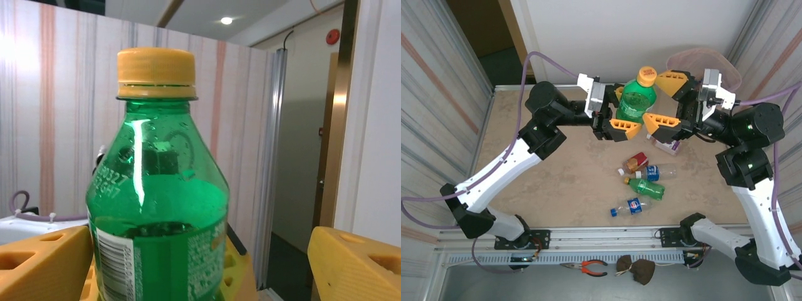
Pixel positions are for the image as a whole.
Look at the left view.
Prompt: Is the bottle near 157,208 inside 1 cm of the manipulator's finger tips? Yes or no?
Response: No

